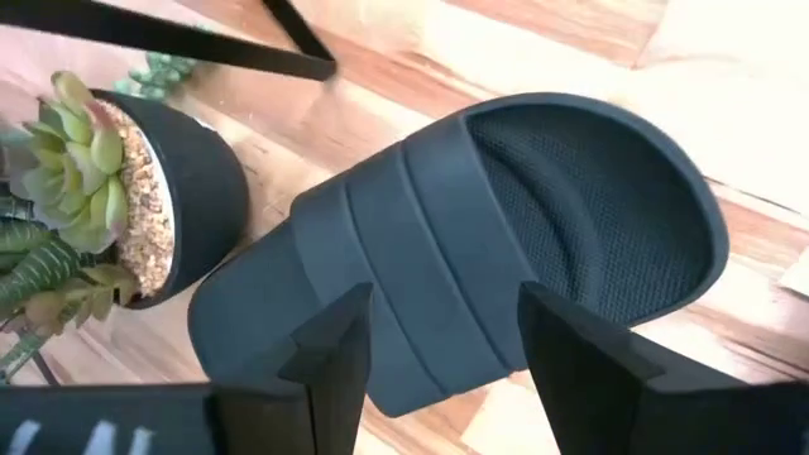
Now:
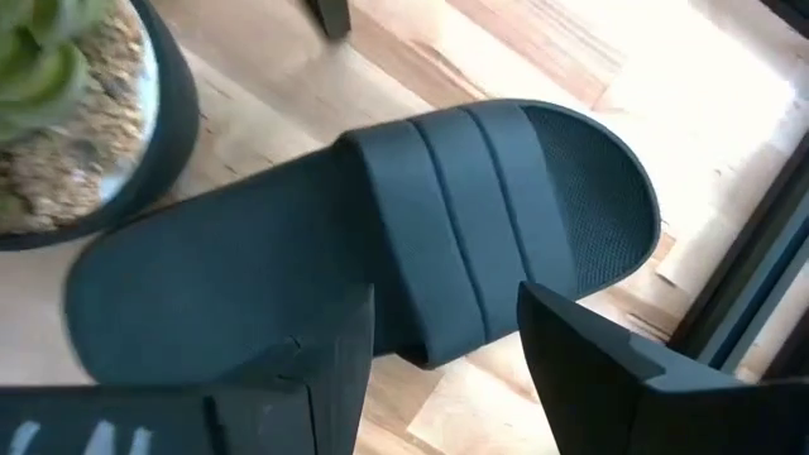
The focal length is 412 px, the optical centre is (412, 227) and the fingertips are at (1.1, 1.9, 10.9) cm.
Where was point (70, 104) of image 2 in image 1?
[123, 220]
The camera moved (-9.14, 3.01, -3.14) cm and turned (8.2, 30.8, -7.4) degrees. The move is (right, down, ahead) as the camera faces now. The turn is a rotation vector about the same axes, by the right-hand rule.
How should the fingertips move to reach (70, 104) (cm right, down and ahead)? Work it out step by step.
In image 1: (123, 220)
Lens distortion: small
Without the rotation = (123, 220) rotated by (-8.2, -30.8, 7.4) degrees = (-502, 205)
Disparity in x = -502 - 70 = -572 px
Pixels from centre = -502 - 412 = -914 px
Depth = (focal length * move right - pixels from centre * move ahead) / disparity = (412 * (-9.14) - (-914) * (-3.14)) / (-572) = (-3765.68 - 2869.96) / (-572) = -6635.64 / (-572) = 11.6 cm
Right of the camera ≈ -9.8 cm
Down from the camera ≈ -3.5 cm
Offset = (right, down, depth) - fingertips = (-9.8, -3.5, 11.6) - (1.1, 1.9, 10.9) = (-10.9, -5.4, 0.7) cm
Between the fingers? no
